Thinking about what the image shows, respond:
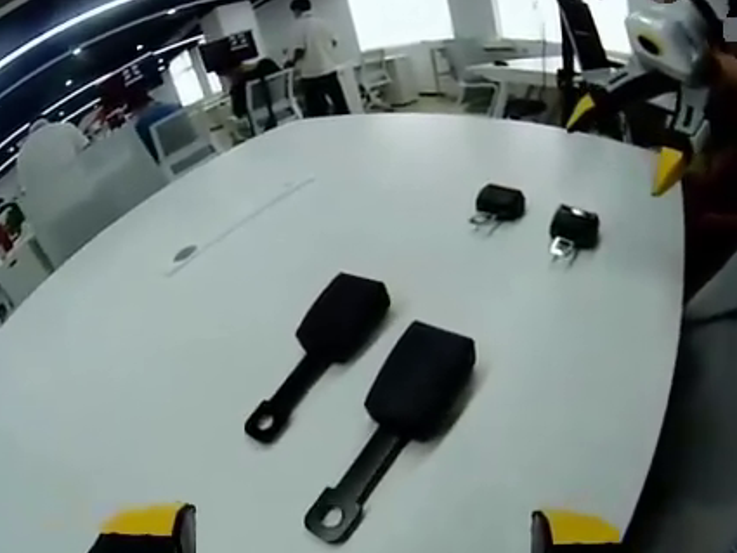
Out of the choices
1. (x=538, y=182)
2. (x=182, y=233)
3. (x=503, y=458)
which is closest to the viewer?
(x=503, y=458)

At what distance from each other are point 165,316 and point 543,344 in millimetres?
401

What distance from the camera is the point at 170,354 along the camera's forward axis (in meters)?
0.333

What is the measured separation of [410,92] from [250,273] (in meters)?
4.440

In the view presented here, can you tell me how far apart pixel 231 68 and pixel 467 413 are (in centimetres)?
372.8

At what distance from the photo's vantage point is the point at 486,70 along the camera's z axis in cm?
195.7

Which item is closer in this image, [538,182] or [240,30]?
[538,182]

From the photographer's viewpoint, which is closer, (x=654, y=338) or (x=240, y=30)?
(x=654, y=338)

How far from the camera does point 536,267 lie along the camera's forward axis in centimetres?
32.4

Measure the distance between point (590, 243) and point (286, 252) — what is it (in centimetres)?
34.3

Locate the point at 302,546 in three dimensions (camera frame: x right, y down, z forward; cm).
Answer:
(-3.8, 15.5, 16.9)

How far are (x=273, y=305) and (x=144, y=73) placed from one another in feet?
16.252

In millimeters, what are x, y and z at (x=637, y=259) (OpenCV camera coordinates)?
(276, -30, 307)

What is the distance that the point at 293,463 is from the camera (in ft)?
0.712

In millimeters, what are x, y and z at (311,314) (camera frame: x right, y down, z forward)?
(-46, 30, 294)

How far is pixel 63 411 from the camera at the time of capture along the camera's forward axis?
29.9cm

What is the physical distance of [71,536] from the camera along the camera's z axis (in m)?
0.175

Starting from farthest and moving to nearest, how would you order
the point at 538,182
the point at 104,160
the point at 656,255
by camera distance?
the point at 104,160 → the point at 538,182 → the point at 656,255

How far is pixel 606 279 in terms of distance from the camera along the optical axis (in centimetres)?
29.3

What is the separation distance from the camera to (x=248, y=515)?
0.190 m

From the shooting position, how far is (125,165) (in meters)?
0.983

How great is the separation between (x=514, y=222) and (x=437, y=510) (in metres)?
0.317

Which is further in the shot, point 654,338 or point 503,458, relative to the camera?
point 654,338
